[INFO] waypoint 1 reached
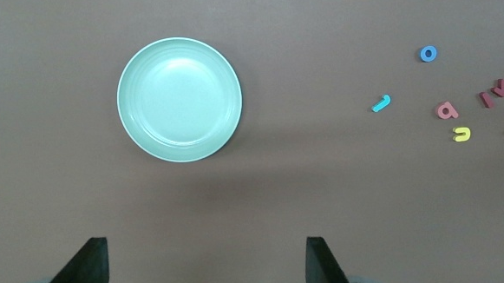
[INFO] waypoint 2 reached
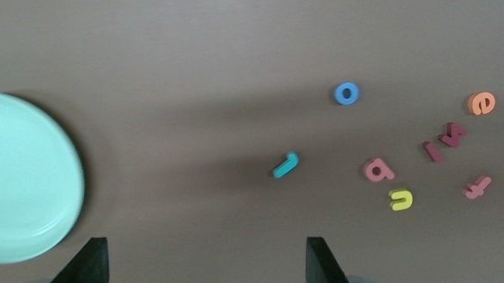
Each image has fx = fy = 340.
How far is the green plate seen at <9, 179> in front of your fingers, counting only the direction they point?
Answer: 0.219 metres
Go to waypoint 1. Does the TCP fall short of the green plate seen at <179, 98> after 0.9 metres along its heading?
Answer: No
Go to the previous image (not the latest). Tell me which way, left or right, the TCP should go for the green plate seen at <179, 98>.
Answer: Left
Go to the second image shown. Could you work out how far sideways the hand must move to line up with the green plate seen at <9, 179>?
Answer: 0.244 metres to the left
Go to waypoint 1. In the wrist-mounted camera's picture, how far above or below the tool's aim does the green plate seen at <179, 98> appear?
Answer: 0.058 metres up
